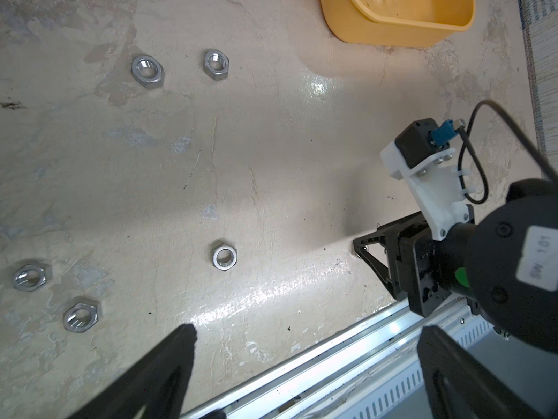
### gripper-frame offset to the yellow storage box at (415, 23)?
Should be 128mm to the right, 142mm up and 287mm forward.

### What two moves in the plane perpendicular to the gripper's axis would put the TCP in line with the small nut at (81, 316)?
The sideways and vertical offset from the gripper's axis to the small nut at (81, 316) is 193mm to the left and 80mm down.

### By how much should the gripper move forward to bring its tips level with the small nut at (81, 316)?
Approximately 73mm.

